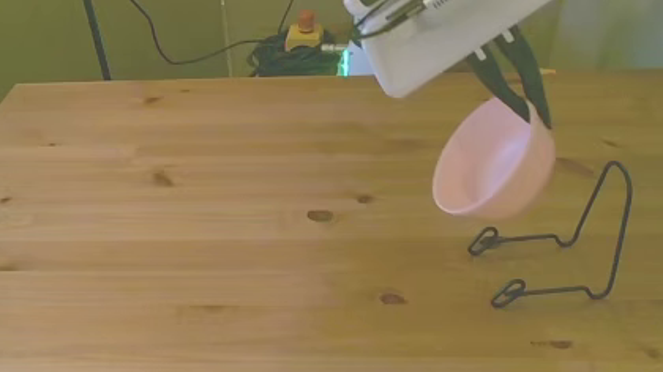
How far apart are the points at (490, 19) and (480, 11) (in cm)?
1.0
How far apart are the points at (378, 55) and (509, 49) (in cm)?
11.2
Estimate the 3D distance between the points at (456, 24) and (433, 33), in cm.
2.1
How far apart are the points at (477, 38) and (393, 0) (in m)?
0.08
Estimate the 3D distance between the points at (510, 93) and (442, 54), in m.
0.07
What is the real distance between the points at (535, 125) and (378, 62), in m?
0.15
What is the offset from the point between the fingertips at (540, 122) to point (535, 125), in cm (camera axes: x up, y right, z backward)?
-0.3, -0.8, 1.0
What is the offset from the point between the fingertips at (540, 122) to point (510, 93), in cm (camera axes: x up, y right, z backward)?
2.5, -3.2, 1.4
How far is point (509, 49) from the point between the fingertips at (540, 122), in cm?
7.5
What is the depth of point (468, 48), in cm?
53.3
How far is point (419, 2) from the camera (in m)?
0.53
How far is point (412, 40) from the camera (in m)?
0.53
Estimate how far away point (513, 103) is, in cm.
54.5
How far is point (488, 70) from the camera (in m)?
0.54
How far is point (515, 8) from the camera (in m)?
0.52
